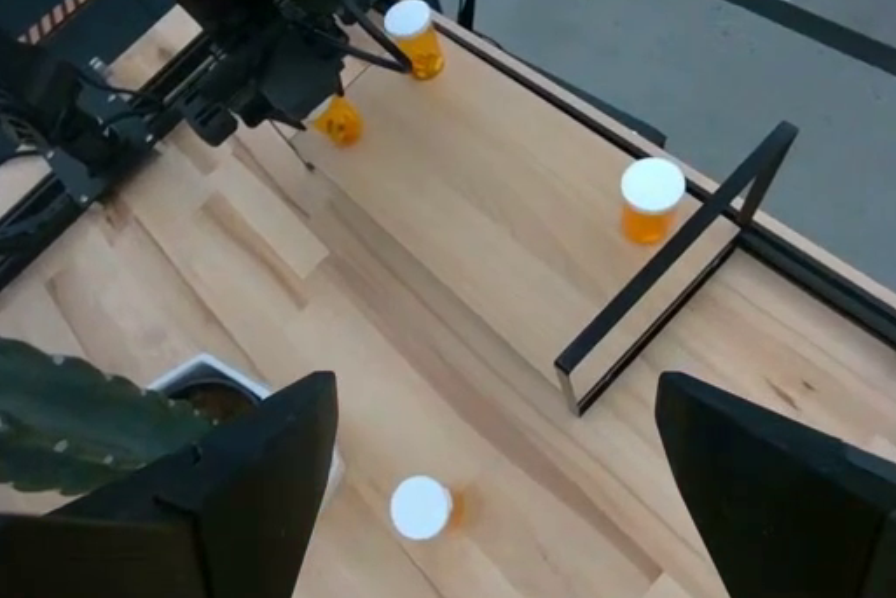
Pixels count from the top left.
fingertips to the white cap located at (654, 184): 13.8 inches
